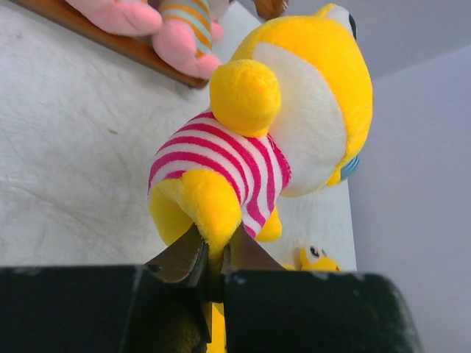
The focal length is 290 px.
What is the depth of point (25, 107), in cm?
27.4
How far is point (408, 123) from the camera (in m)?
0.84
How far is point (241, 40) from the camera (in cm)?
56.4
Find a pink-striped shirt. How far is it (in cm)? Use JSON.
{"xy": [254, 165], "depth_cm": 13.6}
